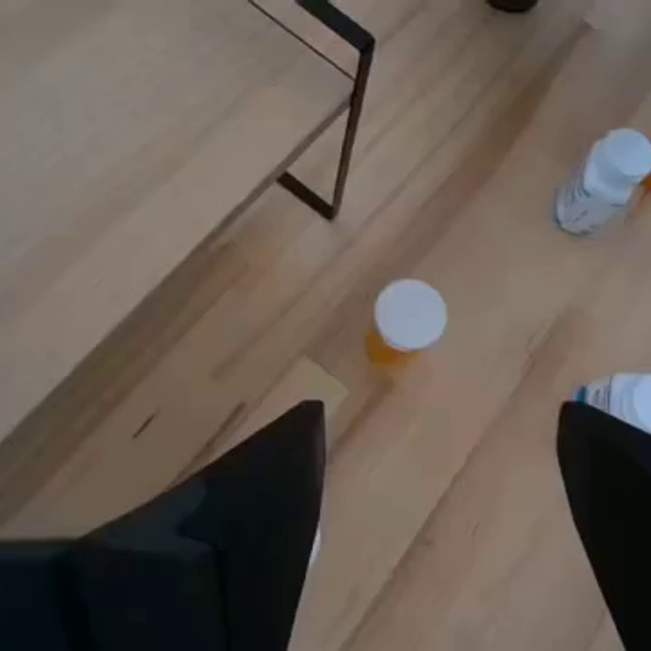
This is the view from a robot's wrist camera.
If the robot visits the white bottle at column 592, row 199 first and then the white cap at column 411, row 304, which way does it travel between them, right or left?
left

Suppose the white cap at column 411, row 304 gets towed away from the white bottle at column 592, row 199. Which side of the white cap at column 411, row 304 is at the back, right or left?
right

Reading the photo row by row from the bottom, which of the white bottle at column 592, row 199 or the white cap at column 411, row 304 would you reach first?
the white cap

